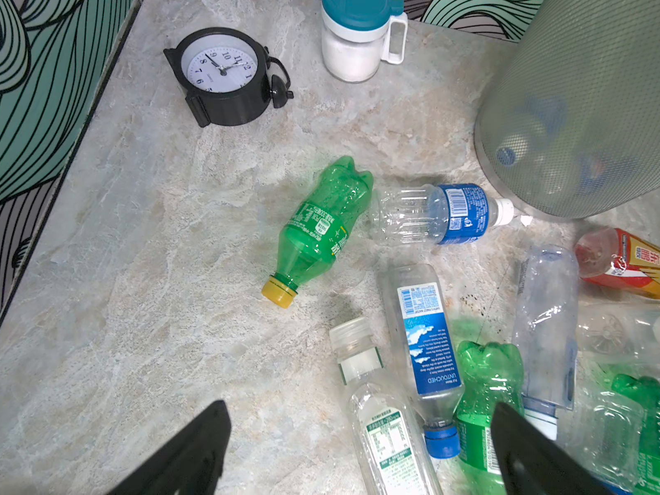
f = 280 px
**Which side of the image, right or left, is farther from the black clock? Format: JSON**
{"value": "right"}

**Would a small rightward step of the gripper, as seen by the wrist camera, shrink its side-to-side gap to the black clock? Format: JSON**
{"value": "no"}

